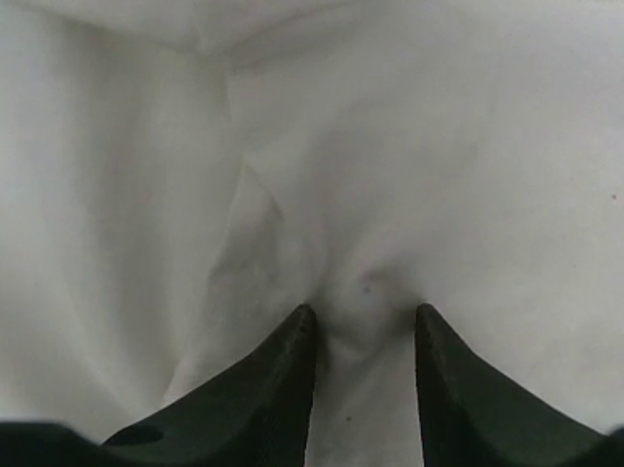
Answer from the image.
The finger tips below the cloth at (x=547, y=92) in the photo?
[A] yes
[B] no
A
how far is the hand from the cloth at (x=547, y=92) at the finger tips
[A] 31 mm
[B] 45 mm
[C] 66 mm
C
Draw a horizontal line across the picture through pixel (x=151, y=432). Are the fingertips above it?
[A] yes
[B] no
A
